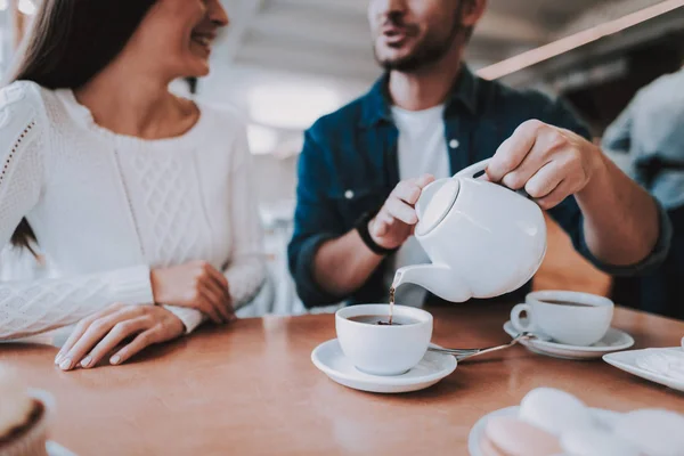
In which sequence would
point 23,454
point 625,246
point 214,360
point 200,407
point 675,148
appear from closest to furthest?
point 23,454, point 200,407, point 214,360, point 625,246, point 675,148

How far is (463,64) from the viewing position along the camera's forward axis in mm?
1502

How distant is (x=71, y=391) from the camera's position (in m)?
0.59

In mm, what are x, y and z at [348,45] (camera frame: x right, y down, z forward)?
(87, -2549, 6852)

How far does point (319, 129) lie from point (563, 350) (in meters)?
0.94

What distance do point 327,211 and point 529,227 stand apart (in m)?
0.81

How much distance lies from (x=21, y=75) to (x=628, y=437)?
1.16 meters

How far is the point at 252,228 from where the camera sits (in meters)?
1.29

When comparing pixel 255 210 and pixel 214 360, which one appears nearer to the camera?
pixel 214 360

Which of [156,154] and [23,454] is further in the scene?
[156,154]

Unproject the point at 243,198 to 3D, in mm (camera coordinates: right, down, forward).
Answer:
(-261, -77, 1301)

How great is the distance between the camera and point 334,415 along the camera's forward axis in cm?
54

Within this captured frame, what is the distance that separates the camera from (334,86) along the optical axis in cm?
852

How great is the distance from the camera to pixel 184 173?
1.19 m

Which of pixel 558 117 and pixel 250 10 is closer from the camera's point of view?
pixel 558 117

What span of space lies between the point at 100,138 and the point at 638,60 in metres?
6.27

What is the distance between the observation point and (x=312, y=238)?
126 centimetres

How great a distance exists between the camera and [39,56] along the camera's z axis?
980mm

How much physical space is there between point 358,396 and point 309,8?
19.1 ft

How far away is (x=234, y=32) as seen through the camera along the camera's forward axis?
6.02 metres

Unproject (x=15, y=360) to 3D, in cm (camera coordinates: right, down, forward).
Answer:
(-47, 19, 71)

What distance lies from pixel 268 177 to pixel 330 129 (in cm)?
854

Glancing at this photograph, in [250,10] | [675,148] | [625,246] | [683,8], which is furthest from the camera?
[250,10]
